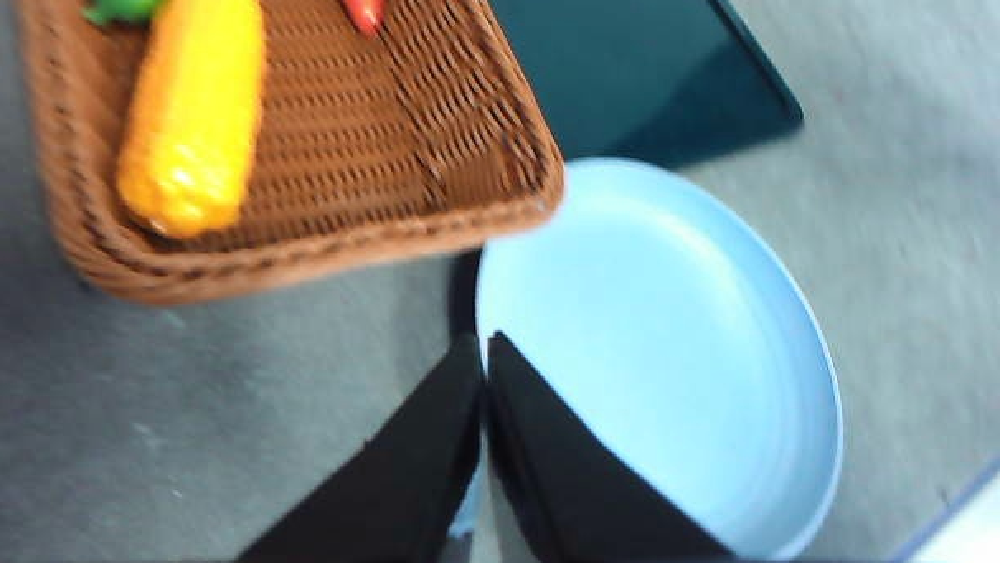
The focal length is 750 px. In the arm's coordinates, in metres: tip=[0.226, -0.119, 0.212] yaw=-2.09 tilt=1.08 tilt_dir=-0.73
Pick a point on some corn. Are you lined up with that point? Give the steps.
Corn: at (197, 99)
Where the gripper would land if lowered vertically: below the picture
Offset right in the picture ≈ -0.070 m
Offset up in the picture ≈ 0.147 m
Picture right, in the arm's axes = (cos(yaw), sin(yaw)) = (cos(-2.09), sin(-2.09)) = (-0.496, -0.868)
Picture up, in the arm's axes = (-sin(yaw), cos(yaw)) = (0.868, -0.496)
Move = offset right × picture right + offset up × picture up = -0.070 × (-0.496, -0.868) + 0.147 × (0.868, -0.496) = (0.162, -0.012) m
New position = tip + move = (0.226, -0.119) + (0.162, -0.012) = (0.388, -0.131) m
Distance to move = √(0.162² + (-0.012)²) = 0.162 m
Lined up (within 0.02 m)? 0.162 ≥ 0.02, so no
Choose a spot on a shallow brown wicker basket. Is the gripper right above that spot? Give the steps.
Shallow brown wicker basket: at (454, 129)
Where the gripper would land if lowered vertically: below the picture
Offset right in the picture ≈ 0.042 m
Offset up in the picture ≈ 0.193 m
Picture right, in the arm's axes = (cos(yaw), sin(yaw)) = (cos(-2.09), sin(-2.09)) = (-0.496, -0.868)
Picture up, in the arm's axes = (-sin(yaw), cos(yaw)) = (0.868, -0.496)
Move = offset right × picture right + offset up × picture up = 0.042 × (-0.496, -0.868) + 0.193 × (0.868, -0.496) = (0.147, -0.132) m
New position = tip + move = (0.226, -0.119) + (0.147, -0.132) = (0.373, -0.251) m
Distance to move = √(0.147² + (-0.132)²) = 0.198 m
Lined up (within 0.02 m)? 0.198 ≥ 0.02, so no
